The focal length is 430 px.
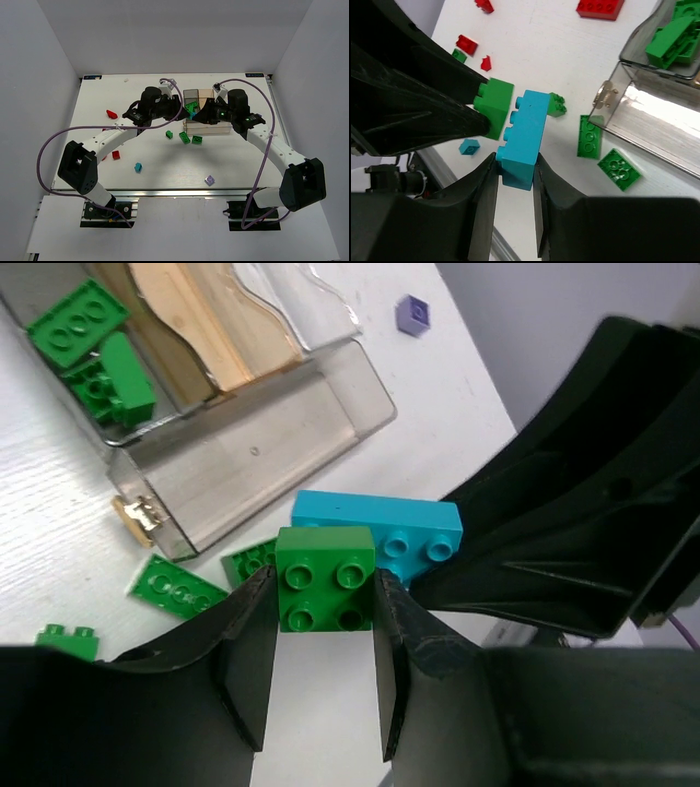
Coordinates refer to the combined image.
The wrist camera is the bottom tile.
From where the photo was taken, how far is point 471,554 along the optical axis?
0.155 m

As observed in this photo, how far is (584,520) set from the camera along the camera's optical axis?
139 mm

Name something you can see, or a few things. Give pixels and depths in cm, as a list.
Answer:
- square green lego (324, 574): 13.6 cm

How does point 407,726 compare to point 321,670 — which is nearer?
point 407,726

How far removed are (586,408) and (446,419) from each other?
37.7 cm

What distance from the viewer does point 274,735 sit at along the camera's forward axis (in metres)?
0.342

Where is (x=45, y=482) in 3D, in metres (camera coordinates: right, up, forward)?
(-0.194, 0.030, 0.278)

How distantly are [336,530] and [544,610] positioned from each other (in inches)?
3.54

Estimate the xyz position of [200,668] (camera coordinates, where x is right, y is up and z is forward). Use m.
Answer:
(-0.022, -0.022, 0.067)

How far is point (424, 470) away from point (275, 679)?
0.277m

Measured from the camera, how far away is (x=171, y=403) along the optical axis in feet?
1.075

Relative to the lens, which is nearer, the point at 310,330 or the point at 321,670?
the point at 321,670

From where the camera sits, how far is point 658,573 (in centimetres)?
14.3

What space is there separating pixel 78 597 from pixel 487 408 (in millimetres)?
513

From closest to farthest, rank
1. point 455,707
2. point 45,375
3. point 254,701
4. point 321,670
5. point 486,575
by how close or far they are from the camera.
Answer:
point 455,707, point 254,701, point 486,575, point 45,375, point 321,670

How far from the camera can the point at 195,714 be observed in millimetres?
63

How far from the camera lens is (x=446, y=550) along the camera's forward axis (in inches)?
6.30

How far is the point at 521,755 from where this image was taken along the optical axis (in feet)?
0.109
